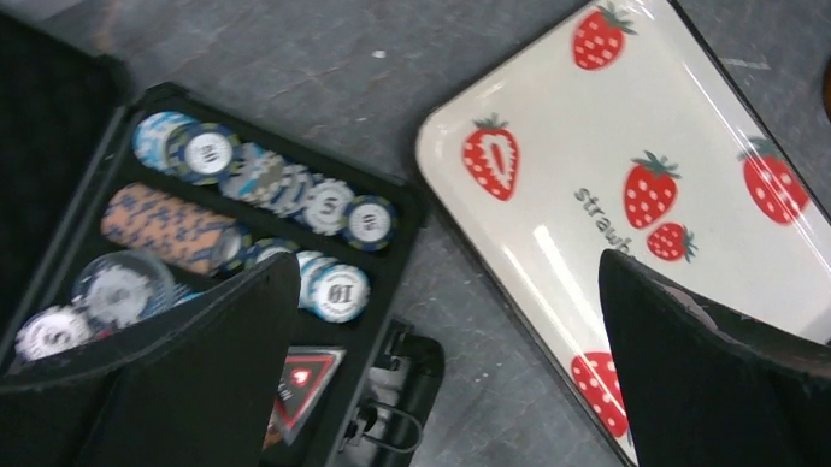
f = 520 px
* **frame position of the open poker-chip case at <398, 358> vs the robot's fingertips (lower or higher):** lower
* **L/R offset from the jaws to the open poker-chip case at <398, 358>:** left by 3.6 cm
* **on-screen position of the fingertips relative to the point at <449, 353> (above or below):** above
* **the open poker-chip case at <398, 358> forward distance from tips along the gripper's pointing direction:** 6.2 cm
